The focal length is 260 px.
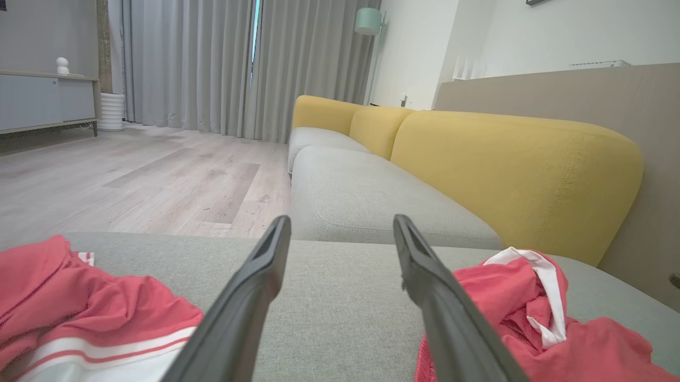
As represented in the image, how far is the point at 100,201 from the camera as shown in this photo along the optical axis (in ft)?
3.829

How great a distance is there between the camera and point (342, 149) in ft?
4.903

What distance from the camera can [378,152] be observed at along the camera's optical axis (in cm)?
182.2

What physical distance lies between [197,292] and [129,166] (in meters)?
1.892

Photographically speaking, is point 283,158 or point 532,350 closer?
point 532,350

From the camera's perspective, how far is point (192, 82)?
3094 millimetres

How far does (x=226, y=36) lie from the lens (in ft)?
9.831

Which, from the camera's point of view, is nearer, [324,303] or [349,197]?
[324,303]

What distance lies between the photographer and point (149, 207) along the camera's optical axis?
119.9cm

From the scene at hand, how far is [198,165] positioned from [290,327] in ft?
6.591

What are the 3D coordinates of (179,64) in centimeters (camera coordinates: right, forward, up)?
(-190.0, 300.4, 164.3)

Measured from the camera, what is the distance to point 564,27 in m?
1.216

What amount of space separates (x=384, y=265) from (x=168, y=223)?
1.077 m

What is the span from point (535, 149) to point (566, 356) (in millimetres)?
677

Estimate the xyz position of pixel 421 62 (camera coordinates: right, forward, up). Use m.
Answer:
(0.641, 2.038, 1.116)

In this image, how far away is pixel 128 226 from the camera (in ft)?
3.337

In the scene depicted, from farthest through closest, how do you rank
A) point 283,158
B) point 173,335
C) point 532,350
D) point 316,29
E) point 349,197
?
point 316,29 → point 283,158 → point 349,197 → point 532,350 → point 173,335
